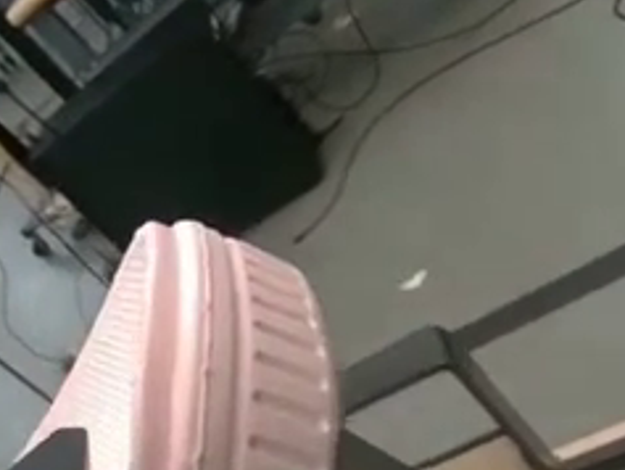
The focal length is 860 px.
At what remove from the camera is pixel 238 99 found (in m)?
2.373

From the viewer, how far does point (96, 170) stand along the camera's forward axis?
7.753ft

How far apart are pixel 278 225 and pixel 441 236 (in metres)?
0.591

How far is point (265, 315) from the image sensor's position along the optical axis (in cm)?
10.5

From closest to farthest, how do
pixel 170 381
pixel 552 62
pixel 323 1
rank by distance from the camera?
1. pixel 170 381
2. pixel 552 62
3. pixel 323 1

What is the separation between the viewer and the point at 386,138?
2.428 metres

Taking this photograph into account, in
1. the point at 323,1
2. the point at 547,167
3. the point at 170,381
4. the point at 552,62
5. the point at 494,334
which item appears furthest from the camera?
the point at 323,1

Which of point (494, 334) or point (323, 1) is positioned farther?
point (323, 1)

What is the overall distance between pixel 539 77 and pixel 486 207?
416mm

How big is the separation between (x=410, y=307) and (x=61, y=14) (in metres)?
1.513

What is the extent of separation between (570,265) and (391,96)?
3.250 ft

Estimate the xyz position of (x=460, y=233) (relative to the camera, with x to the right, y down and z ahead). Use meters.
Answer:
(0.308, 0.002, 1.980)

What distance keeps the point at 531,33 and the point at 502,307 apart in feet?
3.020

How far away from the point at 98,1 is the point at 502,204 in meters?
1.359

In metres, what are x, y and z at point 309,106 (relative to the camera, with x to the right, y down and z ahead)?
(-0.021, -0.405, 2.848)

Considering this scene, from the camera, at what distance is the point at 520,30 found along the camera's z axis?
241.5 centimetres

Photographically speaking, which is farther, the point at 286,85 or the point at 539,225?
the point at 286,85

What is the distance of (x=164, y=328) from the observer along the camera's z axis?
10.1 cm

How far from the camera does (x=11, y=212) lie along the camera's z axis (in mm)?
3872

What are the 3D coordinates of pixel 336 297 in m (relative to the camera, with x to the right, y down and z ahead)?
(0.049, 0.148, 2.077)

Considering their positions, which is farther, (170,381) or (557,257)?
(557,257)

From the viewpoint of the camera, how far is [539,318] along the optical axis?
5.537 ft

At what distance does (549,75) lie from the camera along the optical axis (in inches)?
86.74
